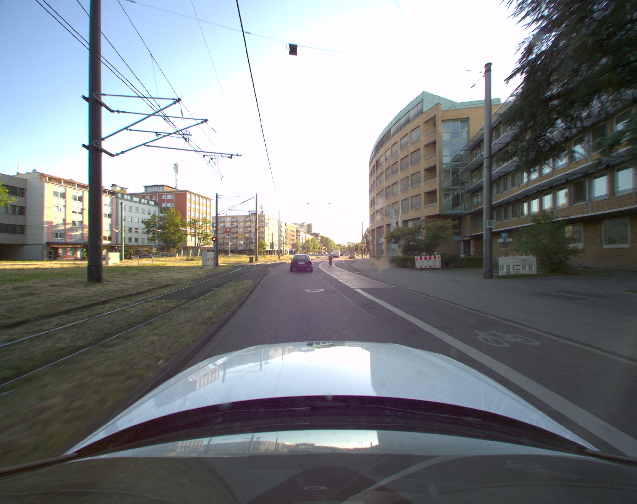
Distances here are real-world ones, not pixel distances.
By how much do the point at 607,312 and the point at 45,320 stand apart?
1246cm

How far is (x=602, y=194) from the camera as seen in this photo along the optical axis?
15.3m

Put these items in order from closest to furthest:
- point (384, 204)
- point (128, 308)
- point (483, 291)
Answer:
point (128, 308), point (483, 291), point (384, 204)

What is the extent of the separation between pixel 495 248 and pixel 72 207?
82970 mm

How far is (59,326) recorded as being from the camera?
4.83m

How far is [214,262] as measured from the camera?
19.3 m

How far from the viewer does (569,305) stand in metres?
6.17

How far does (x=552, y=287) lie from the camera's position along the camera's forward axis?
876 centimetres

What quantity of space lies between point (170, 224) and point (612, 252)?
80.4 metres

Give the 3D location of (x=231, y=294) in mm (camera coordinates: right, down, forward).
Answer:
(-2987, 1423, 7795)

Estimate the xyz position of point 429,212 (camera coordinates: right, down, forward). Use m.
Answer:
(15.53, -5.52, 34.78)

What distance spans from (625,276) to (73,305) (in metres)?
21.2

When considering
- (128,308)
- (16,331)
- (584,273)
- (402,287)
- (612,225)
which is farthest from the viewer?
(612,225)

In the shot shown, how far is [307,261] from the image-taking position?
18207 millimetres

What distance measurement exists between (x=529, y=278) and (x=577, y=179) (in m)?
11.8

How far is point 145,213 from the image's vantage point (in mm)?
72546

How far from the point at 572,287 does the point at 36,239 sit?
81461 mm

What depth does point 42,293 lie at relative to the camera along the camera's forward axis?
6.48 m

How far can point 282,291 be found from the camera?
9.30 meters

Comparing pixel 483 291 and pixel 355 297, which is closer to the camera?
pixel 355 297

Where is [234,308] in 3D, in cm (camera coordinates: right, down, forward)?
(-226, 146, 608)

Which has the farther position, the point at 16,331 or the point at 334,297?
the point at 334,297

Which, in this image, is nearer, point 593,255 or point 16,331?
point 16,331
